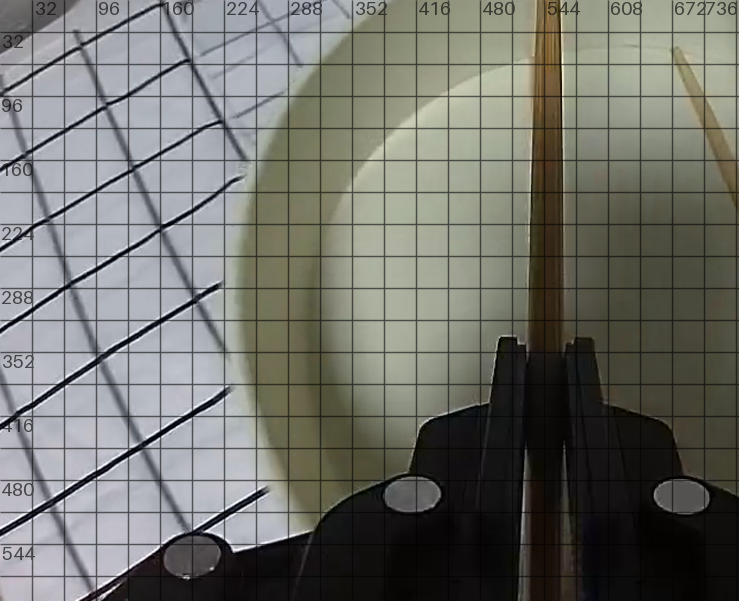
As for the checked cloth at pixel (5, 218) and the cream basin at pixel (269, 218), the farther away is the checked cloth.
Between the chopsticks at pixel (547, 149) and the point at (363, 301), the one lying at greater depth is the point at (363, 301).
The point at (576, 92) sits 27 cm from the camera.
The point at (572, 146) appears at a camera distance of 26 cm.
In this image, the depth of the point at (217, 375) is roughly 26 cm.
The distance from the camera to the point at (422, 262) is 25 cm.
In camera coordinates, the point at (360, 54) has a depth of 24 cm.
